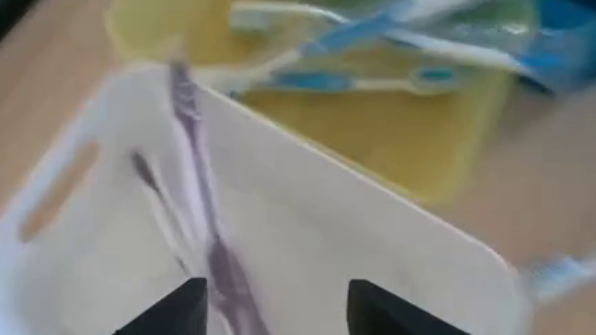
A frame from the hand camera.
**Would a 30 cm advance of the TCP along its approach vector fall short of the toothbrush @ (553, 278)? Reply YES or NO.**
NO

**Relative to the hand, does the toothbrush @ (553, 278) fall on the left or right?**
right

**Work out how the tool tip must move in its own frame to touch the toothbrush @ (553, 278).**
right by 16.4 cm, down by 5.8 cm and forward by 12.3 cm

